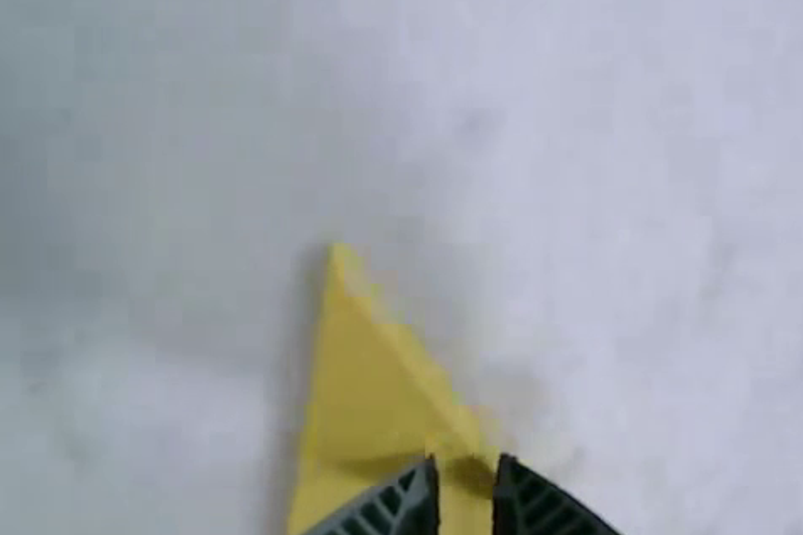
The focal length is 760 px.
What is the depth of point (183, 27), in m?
0.100
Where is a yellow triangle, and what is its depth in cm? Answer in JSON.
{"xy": [383, 409], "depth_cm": 12.8}
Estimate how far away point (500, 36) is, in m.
0.100
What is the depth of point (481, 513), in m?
0.136
